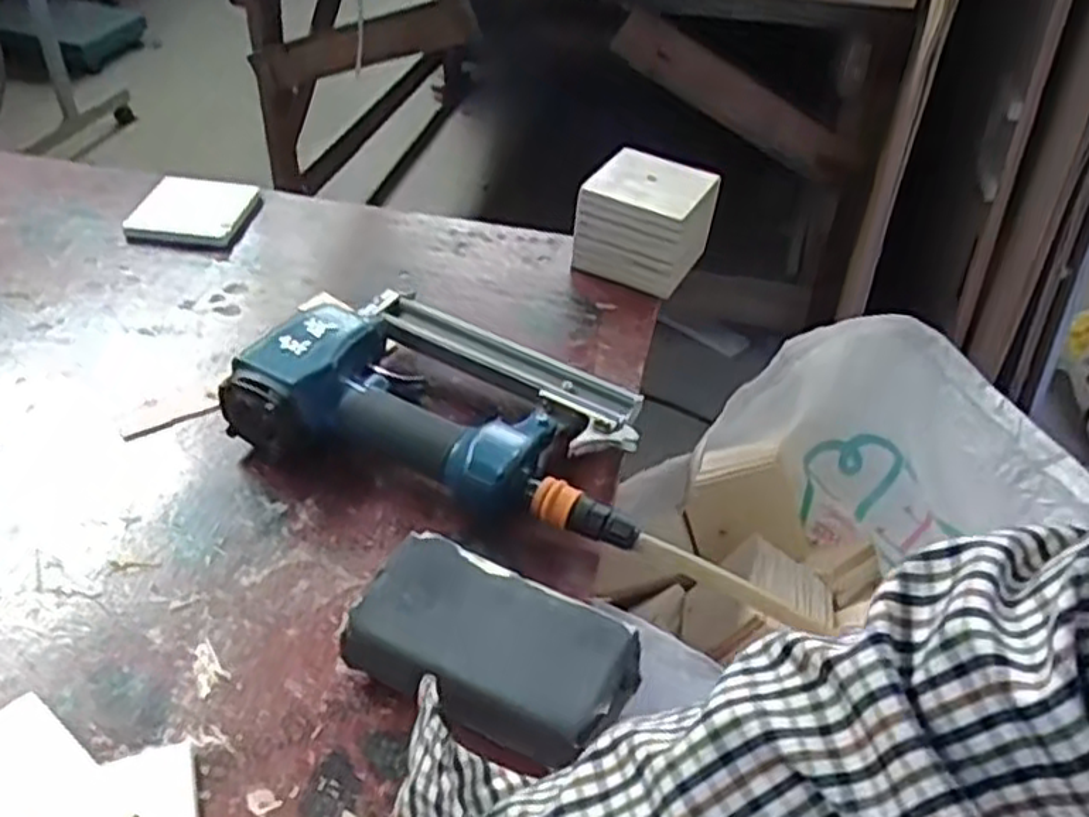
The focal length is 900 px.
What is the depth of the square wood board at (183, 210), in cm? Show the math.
Endpoints: (132, 210), (249, 224)
Real size ≈ 10.3 cm
Size in pixels = sqrt((249 - 132)^2 + (224 - 210)^2) = 118 px
Depth = focal length * real size / size in pixels = 900 * 10.3 / 118 = 78.6 cm
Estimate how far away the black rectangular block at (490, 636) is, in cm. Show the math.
Endpoints: (365, 588), (620, 716)
Real size ≈ 14.5 cm
Size in pixels = sqrt((620 - 365)^2 + (716 - 588)^2) = 285 px
Depth = focal length * real size / size in pixels = 900 * 14.5 / 285 = 45.8 cm
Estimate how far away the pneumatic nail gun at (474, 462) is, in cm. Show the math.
Endpoints: (254, 342), (630, 449)
Real size ≈ 25.2 cm
Size in pixels = sqrt((630 - 254)^2 + (449 - 342)^2) = 391 px
Depth = focal length * real size / size in pixels = 900 * 25.2 / 391 = 58.0 cm
